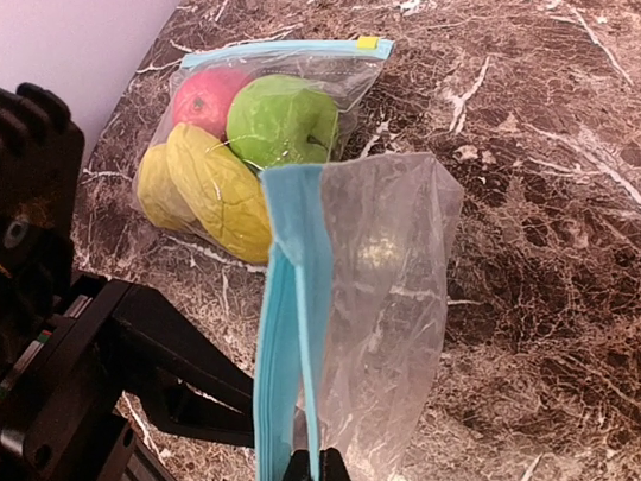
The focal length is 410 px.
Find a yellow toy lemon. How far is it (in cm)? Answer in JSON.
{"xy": [222, 192], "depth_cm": 24.8}
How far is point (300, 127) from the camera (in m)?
0.250
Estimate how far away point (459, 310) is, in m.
0.229
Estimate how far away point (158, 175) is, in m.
0.287
